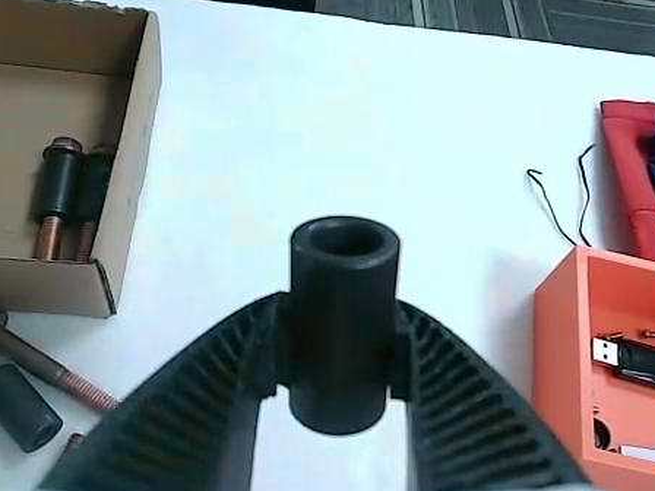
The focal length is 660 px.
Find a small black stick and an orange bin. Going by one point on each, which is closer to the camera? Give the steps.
Small black stick: at (648, 366), depth ≈ 32.1 cm
Orange bin: at (568, 368), depth ≈ 28.5 cm
Compare the depths: 28.5 < 32.1
Closer to the camera: orange bin
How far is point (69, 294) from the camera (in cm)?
28.0
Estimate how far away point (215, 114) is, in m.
0.37
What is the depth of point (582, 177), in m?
0.40
